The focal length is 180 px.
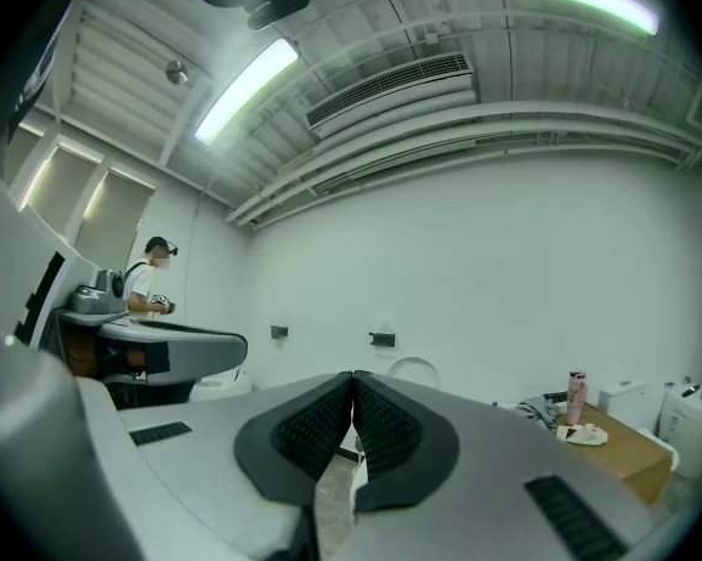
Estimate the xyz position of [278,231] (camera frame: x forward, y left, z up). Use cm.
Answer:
(240.3, 100.2, 68.0)

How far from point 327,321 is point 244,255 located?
1.997 metres

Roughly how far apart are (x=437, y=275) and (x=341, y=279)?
2.677 feet

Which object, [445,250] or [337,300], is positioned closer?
[445,250]

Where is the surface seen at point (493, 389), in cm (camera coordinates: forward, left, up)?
(85.8, -87.9, -67.6)

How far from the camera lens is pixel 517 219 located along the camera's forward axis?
1021mm

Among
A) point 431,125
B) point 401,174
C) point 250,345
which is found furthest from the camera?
point 250,345

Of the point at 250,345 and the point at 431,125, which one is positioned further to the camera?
the point at 250,345

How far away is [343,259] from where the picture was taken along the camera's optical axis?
1699 millimetres

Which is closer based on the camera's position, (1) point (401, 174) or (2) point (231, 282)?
(1) point (401, 174)

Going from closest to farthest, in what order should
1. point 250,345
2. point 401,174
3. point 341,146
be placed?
point 341,146
point 401,174
point 250,345

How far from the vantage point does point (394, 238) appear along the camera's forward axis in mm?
1492

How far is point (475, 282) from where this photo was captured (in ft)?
3.590

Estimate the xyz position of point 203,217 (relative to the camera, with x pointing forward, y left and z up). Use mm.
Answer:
(2119, 2086, 881)

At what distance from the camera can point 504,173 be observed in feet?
3.717

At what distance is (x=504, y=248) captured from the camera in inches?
40.94

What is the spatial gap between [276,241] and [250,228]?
829 mm

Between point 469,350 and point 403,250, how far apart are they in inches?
34.15

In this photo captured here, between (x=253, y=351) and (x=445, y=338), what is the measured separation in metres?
2.099

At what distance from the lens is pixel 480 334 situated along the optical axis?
99.7 cm

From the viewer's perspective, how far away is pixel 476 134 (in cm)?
101.3

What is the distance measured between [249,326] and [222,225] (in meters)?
1.554

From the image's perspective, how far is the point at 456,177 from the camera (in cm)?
134.6
